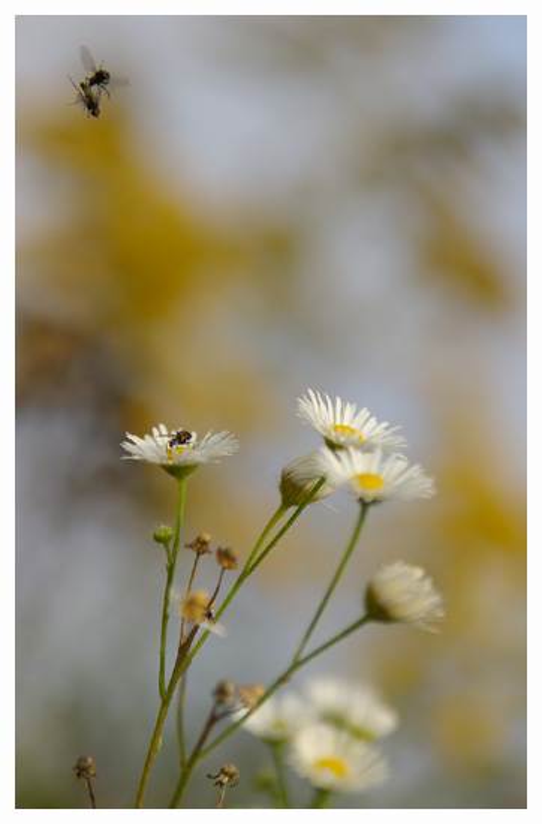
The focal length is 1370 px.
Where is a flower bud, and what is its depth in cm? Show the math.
Location: (403, 595)
Opposite edges: (369, 586), (442, 607)
Apparent span = sqrt((442 - 369)^2 + (607 - 586)^2) = 76 px
Actual span ≈ 1.1 cm
Depth = focal length * actual span / apparent span = 1370 * 1.1 / 76 = 19.8 cm
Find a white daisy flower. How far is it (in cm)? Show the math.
Location: (373, 475)
Opposite edges: (315, 462), (433, 487)
Apparent span = sqrt((433 - 315)^2 + (487 - 462)^2) = 121 px
Actual span ≈ 1.8 cm
Depth = focal length * actual span / apparent span = 1370 * 1.8 / 121 = 20.4 cm
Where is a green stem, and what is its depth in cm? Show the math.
Location: (169, 585)
Opposite edges: (160, 698), (183, 477)
Apparent span = sqrt((183 - 160)^2 + (698 - 477)^2) = 222 px
Actual span ≈ 3.4 cm
Depth = focal length * actual span / apparent span = 1370 * 3.4 / 222 = 21.0 cm
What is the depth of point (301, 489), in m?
0.217
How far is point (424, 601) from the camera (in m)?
0.201
